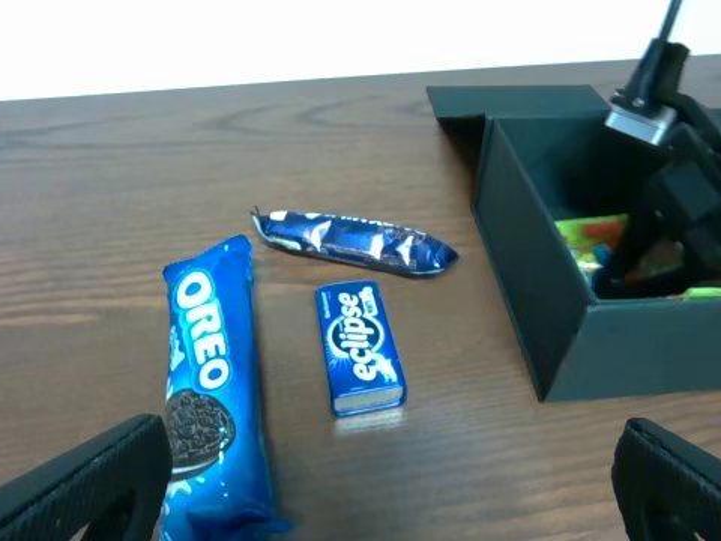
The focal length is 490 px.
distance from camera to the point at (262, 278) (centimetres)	33.5
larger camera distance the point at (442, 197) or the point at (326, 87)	point at (326, 87)
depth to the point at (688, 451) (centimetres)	7.4
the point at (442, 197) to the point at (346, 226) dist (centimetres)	10.9
